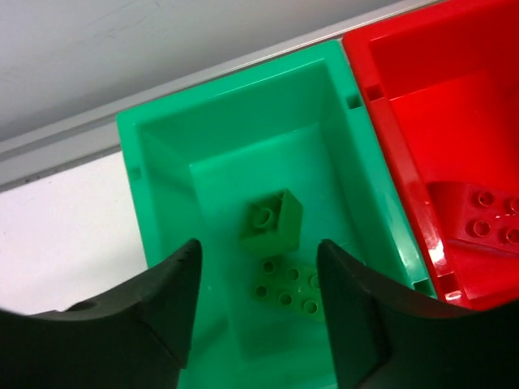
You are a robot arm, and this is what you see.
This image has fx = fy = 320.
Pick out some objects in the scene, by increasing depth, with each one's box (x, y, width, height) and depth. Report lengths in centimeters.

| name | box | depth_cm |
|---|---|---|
| red toy brick | [428, 182, 91, 72] | 16.6 |
| green toy brick | [240, 190, 62, 69] | 18.9 |
| green toy brick | [253, 258, 71, 64] | 20.4 |
| red plastic bin | [343, 0, 176, 310] | 21.9 |
| green plastic bin | [118, 41, 316, 348] | 22.3 |

